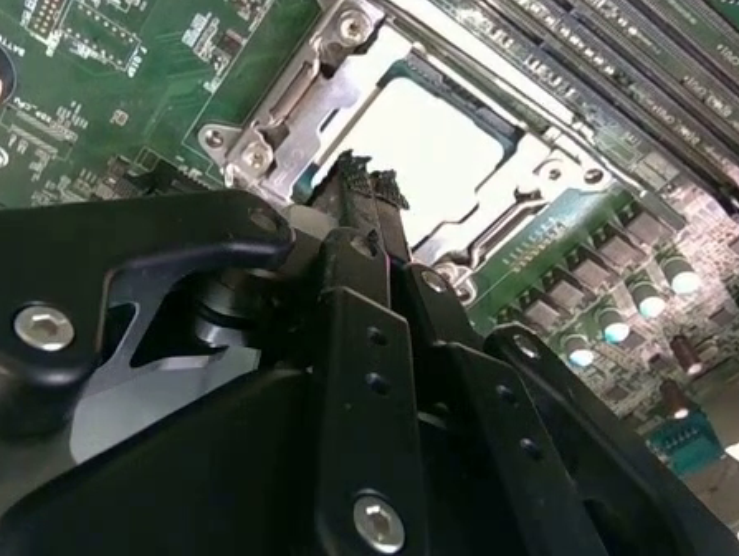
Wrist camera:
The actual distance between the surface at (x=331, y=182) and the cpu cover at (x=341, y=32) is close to 3.8 cm.
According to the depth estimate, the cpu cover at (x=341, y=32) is 15.9 cm from the camera.
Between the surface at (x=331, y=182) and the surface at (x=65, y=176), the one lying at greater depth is the surface at (x=65, y=176).
